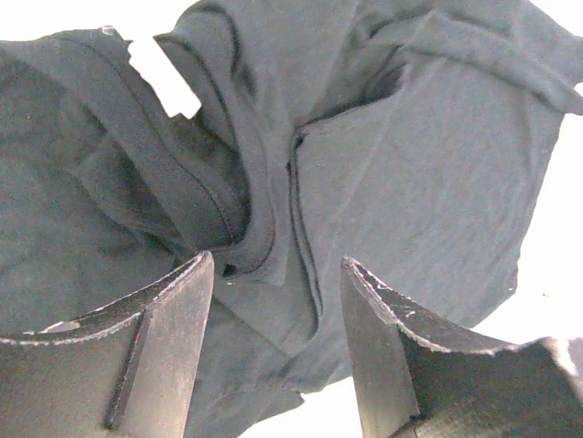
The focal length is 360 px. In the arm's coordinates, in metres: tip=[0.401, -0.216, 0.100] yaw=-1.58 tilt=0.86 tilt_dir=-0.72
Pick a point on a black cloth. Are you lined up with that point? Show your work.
Black cloth: at (381, 132)
Where the gripper would land if lowered vertically: (239, 243)
Offset right in the picture ≈ 0.139 m
Offset up in the picture ≈ 0.050 m
Picture right, in the arm's axes = (cos(yaw), sin(yaw)) = (cos(-1.58), sin(-1.58)) = (-0.009, -1.000)
Picture up, in the arm's axes = (-sin(yaw), cos(yaw)) = (1.000, -0.009)
Move = offset right × picture right + offset up × picture up = 0.139 × (-0.009, -1.000) + 0.050 × (1.000, -0.009) = (0.049, -0.139) m
New position = tip + move = (0.401, -0.216) + (0.049, -0.139) = (0.450, -0.355) m
Distance to move = √(0.049² + (-0.139)²) = 0.147 m
Lined up (within 0.02 m)? 0.147 ≥ 0.02, so no
